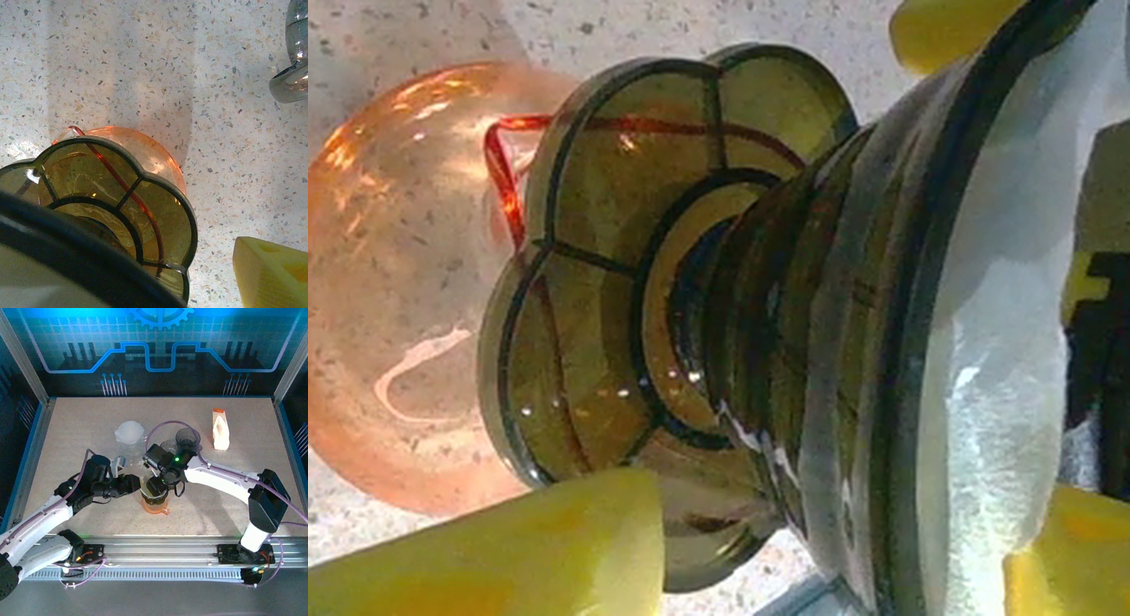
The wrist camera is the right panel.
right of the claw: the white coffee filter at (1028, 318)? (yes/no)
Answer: Yes
